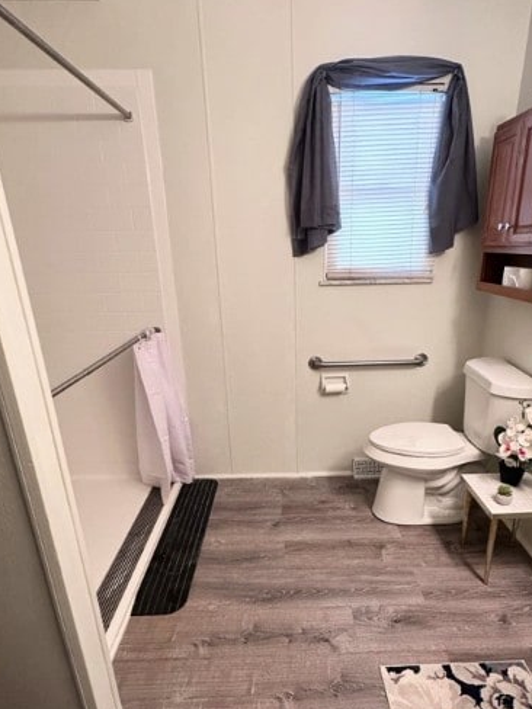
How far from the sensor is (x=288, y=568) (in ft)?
5.71

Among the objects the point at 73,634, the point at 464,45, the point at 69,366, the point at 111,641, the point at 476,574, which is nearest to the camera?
the point at 73,634

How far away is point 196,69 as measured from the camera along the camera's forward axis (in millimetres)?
2230

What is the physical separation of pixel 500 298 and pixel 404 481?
1.04 m

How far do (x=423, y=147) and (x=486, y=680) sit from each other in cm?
226

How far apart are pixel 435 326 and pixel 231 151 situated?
1.35m

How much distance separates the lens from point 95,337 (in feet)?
8.20

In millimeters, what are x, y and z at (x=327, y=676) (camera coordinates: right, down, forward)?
(201, 1051, 1233)

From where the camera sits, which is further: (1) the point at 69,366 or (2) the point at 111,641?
(1) the point at 69,366

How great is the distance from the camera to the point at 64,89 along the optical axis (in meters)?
2.32

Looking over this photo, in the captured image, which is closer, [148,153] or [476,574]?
[476,574]

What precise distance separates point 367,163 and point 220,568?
2025 millimetres

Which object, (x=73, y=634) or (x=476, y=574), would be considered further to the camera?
(x=476, y=574)

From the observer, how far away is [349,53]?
7.12ft

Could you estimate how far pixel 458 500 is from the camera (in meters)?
1.99

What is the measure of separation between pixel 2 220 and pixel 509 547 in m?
2.17

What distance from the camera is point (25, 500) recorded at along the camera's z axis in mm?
945

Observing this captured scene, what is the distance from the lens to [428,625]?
140 cm

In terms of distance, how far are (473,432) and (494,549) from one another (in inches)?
21.7

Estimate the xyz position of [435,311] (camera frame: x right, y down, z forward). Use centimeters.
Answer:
(92, -21, 233)

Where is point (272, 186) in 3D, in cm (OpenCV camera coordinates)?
(5, -79, 231)

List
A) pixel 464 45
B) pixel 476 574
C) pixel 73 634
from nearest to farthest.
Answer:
pixel 73 634 → pixel 476 574 → pixel 464 45

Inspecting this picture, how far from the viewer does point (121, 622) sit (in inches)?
57.8
